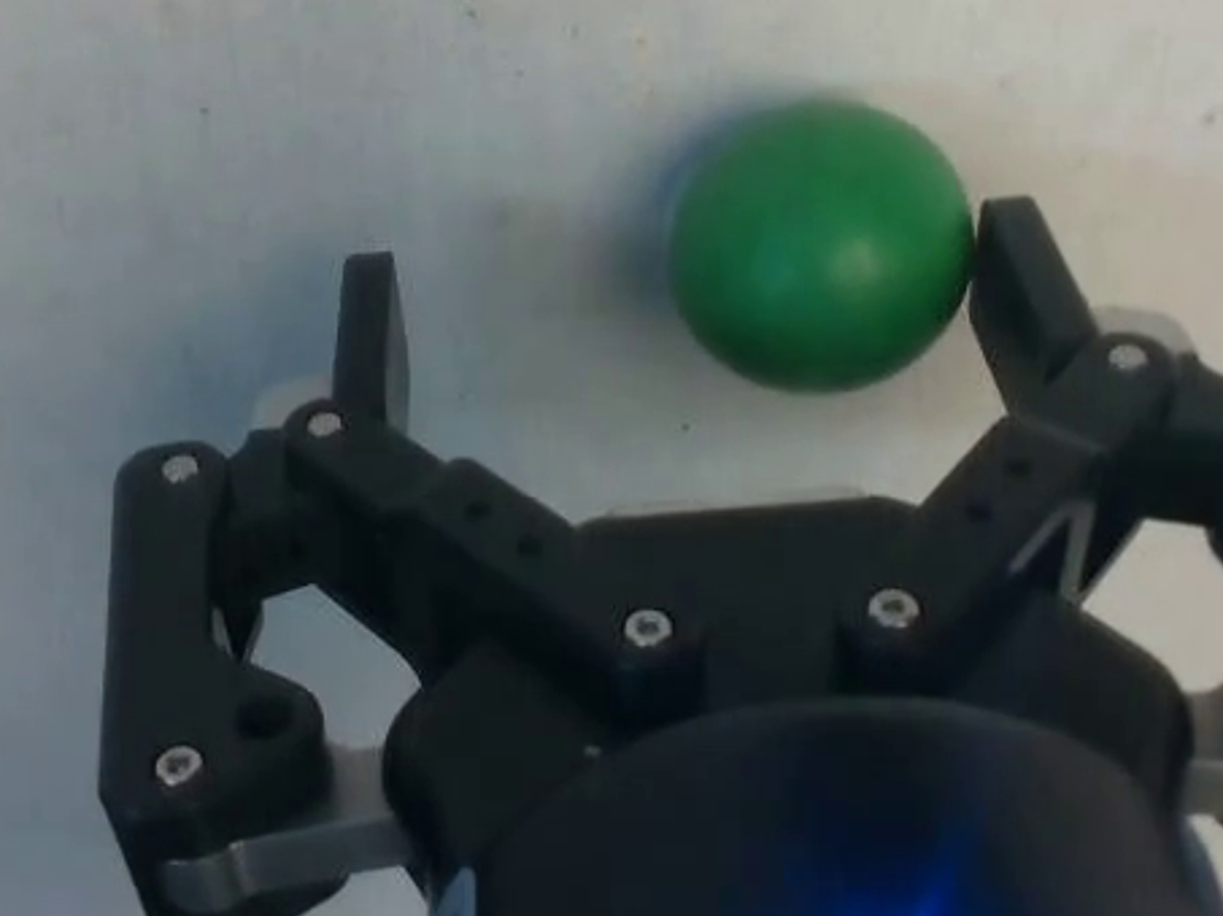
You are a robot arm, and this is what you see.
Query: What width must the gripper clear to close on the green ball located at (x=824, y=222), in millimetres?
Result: Somewhere near 42 mm.
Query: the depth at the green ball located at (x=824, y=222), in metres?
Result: Looks like 0.224 m.
